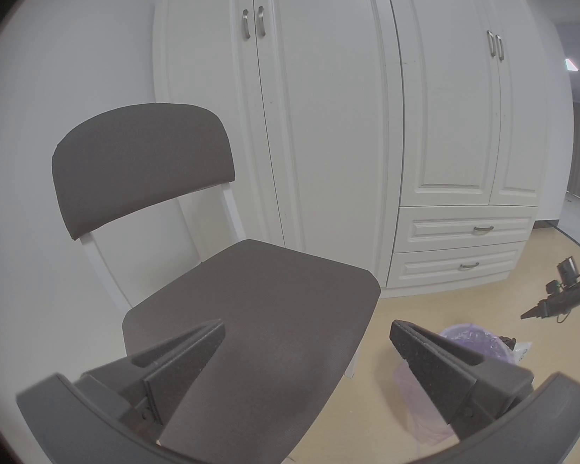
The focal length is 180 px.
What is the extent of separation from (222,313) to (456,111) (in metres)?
0.79

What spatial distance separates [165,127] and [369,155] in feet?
1.69

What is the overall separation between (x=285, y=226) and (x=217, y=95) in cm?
48.0

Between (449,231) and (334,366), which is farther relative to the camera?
(449,231)

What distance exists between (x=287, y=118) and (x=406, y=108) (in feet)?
1.13

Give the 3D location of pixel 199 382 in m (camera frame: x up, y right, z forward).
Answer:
(-0.176, -0.111, 0.164)

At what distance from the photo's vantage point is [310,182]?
546mm

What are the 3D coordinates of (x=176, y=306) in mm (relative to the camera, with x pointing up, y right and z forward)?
(-132, -206, 286)

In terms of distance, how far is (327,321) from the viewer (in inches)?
8.93

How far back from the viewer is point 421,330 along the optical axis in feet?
0.21

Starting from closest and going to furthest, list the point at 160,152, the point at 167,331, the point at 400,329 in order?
the point at 400,329 < the point at 167,331 < the point at 160,152

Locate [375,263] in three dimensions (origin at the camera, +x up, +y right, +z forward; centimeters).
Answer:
(-12.1, 32.6, 64.3)

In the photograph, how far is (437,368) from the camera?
42mm

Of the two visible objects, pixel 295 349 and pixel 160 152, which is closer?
pixel 295 349

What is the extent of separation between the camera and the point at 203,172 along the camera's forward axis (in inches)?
14.99

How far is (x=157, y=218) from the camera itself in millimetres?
747

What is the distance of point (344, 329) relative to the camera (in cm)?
21.3

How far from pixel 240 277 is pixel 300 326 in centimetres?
16.5

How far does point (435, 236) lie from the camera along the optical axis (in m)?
0.55

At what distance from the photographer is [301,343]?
0.20 m

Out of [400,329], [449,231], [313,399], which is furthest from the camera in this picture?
[449,231]

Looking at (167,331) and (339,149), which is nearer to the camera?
(167,331)

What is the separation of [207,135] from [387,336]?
0.85 m
